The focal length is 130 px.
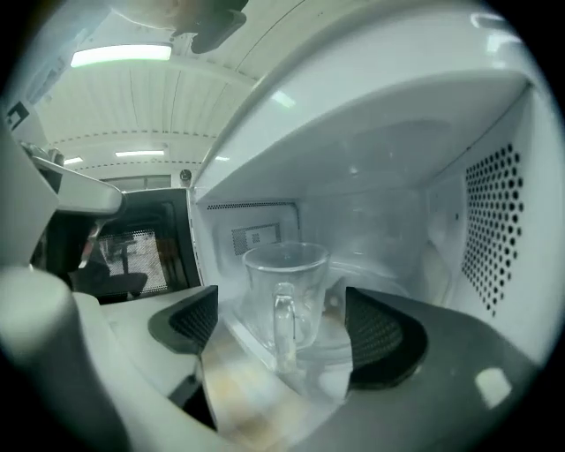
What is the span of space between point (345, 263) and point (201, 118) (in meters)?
3.249

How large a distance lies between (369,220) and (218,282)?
317mm

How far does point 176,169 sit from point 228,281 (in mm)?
5227

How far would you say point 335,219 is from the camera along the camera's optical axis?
11.68 inches

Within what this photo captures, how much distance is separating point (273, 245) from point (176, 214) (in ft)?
0.725

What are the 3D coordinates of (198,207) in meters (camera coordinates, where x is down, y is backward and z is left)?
(-0.026, -0.193, 0.131)

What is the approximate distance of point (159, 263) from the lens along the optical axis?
17.1 centimetres

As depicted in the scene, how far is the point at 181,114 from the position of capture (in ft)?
5.618

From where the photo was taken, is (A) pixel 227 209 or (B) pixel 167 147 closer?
(A) pixel 227 209

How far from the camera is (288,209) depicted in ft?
1.148

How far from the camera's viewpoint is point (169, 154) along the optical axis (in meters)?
2.969

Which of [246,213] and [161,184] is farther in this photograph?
[161,184]

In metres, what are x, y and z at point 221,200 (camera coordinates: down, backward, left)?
(-0.039, -0.219, 0.103)

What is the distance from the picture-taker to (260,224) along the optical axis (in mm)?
314

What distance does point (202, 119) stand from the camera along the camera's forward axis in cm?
204.7

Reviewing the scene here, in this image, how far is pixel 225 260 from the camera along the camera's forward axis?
241 mm

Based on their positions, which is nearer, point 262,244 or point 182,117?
point 262,244
